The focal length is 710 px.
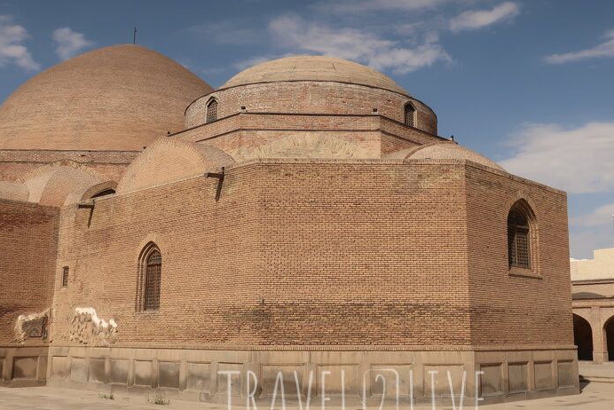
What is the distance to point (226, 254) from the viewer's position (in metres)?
13.5

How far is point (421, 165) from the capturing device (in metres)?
13.0

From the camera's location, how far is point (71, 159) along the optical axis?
24159 mm

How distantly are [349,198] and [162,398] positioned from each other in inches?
212

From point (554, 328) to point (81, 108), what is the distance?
1821cm

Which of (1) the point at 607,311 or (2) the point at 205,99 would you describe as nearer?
(2) the point at 205,99

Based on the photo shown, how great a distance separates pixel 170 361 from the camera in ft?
46.6

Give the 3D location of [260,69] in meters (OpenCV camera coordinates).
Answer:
(-1.32, -3.86, 20.27)

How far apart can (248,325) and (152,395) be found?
10.3ft

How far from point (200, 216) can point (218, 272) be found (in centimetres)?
138

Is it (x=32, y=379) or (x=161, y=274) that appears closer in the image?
(x=161, y=274)

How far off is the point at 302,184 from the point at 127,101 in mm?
14972

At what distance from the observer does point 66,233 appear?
742 inches

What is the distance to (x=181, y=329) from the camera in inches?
560

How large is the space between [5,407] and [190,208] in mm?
4940

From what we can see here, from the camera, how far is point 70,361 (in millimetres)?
17284

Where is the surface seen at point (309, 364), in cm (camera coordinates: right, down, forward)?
(4, 277, 1232)

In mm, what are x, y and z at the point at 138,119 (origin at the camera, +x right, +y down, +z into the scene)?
(-6027, -3083, 25887)

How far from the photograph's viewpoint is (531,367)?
13.5 meters

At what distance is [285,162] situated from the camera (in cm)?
1319

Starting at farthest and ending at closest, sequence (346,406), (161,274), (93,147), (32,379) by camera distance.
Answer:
(93,147) > (32,379) > (161,274) > (346,406)

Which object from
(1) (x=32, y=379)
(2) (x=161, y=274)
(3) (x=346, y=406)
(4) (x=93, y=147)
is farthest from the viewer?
(4) (x=93, y=147)

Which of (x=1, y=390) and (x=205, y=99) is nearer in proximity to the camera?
(x=1, y=390)
